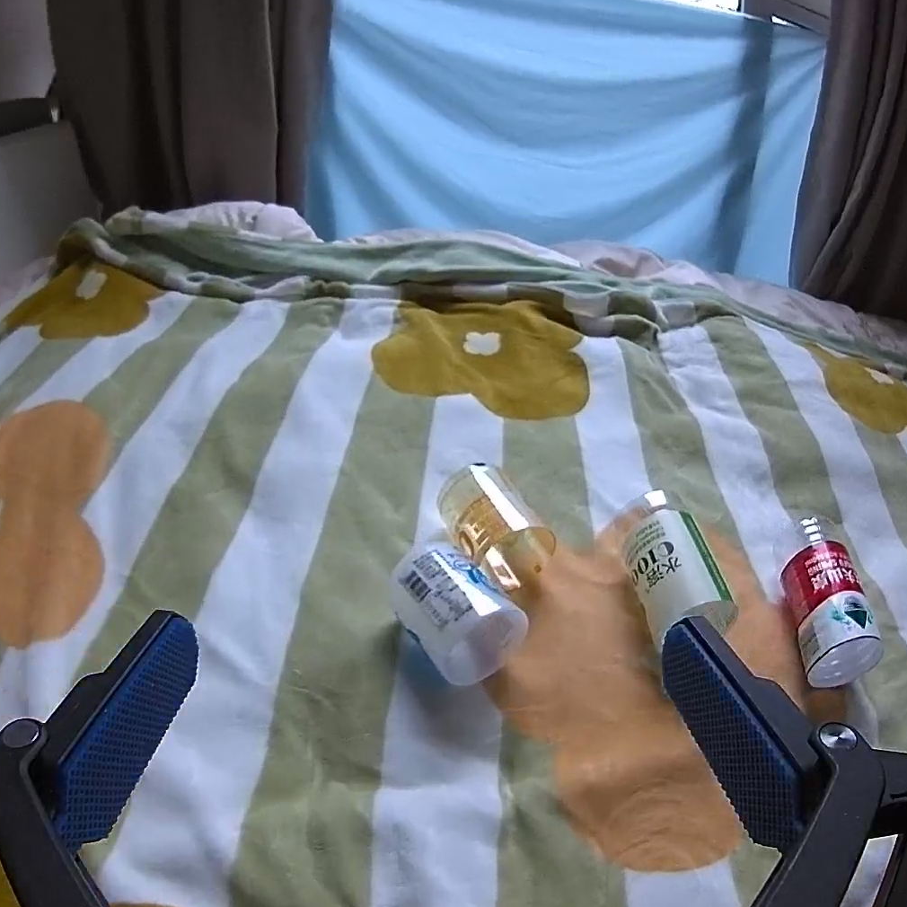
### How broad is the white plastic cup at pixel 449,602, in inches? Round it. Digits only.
2

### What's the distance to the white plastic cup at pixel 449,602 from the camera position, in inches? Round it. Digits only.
12

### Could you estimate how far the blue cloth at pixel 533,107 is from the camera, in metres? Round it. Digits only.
0.90

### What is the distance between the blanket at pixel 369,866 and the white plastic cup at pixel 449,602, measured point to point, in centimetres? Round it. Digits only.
15

